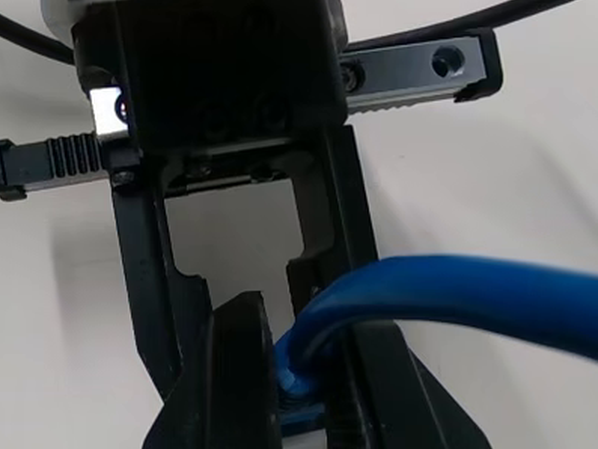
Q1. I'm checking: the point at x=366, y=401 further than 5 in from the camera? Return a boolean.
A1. False

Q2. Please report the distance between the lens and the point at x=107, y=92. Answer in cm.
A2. 10.8 cm

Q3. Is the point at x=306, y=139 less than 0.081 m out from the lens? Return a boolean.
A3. False

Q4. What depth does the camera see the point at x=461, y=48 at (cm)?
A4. 12.7 cm

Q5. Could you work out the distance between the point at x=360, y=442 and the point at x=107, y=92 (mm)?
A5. 77 mm

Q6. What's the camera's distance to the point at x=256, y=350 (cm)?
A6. 7.4 cm

